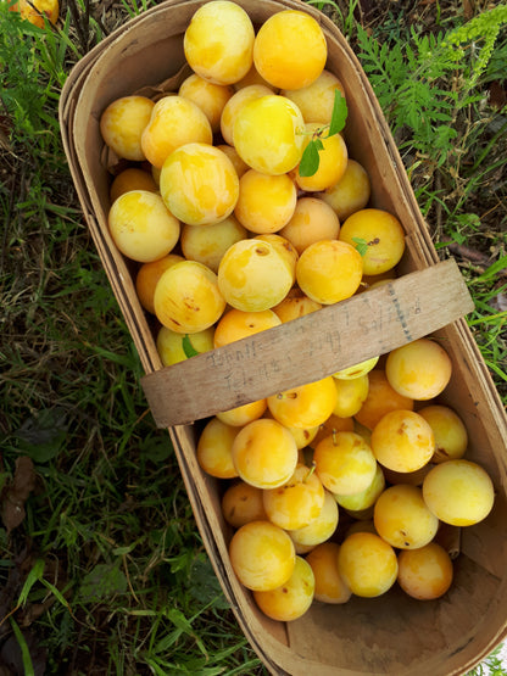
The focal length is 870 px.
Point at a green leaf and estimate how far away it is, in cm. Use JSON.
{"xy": [44, 434], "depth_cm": 64.2}
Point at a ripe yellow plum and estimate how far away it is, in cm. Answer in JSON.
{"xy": [199, 184], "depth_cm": 49.6}
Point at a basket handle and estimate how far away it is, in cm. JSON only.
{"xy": [310, 346], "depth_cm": 46.1}
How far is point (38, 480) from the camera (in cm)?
64.4
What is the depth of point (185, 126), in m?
0.523
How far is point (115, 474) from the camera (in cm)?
64.9
